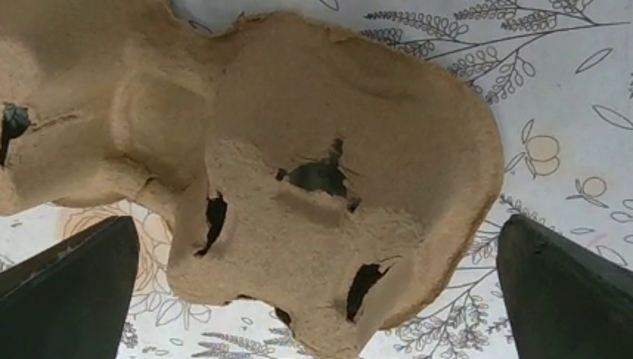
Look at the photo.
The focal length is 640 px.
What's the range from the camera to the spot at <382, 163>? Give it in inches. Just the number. 6.7
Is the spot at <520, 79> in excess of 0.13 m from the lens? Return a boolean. true
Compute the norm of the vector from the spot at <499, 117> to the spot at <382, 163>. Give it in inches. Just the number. 1.8
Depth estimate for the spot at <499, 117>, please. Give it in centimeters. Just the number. 19.0
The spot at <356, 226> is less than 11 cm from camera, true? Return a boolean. false
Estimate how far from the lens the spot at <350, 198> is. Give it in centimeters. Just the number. 16.3
